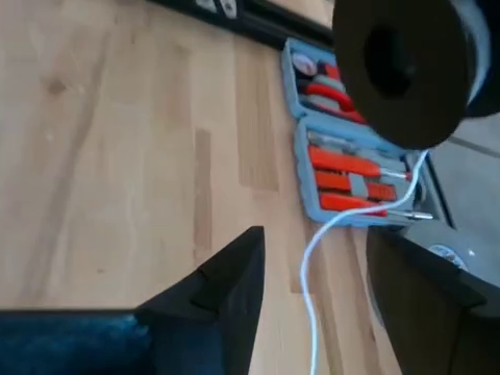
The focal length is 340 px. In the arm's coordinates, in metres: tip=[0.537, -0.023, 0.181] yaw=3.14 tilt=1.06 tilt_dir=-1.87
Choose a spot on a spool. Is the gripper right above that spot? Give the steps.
Spool: pixel (423, 63)
Where the gripper would land: (184, 339)
Error right in the picture ≈ 0.011 m
Error up in the picture ≈ 0.043 m
Picture right, in the arm's axes = (cos(yaw), sin(yaw)) = (cos(3.14), sin(3.14)) = (-1.000, 0.002)
Picture up, in the arm's axes = (-sin(yaw), cos(yaw)) = (-0.002, -1.000)
Move = error right × picture right + error up × picture up = 0.011 × (-1.000, 0.002) + 0.043 × (-0.002, -1.000) = (-0.011, -0.043) m
New position = tip + move = (0.537, -0.023) + (-0.011, -0.043) = (0.526, -0.066) m
Distance to move = √((-0.011)² + (-0.043)²) = 0.044 m
Lined up (within 0.02 m)? 0.044 ≥ 0.02, so no
